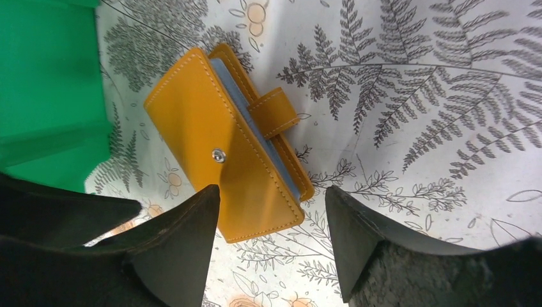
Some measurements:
Identify whether the green plastic bin at (55, 127) is left or right of the gripper in the image.
left
What direction, left or right, puts the gripper in line with the small orange-tan leather-like card holder at (220, 124)?
left
Where along the depth axis is the green plastic bin at (55, 127), counting from the camera, in m? Digits only.
0.183
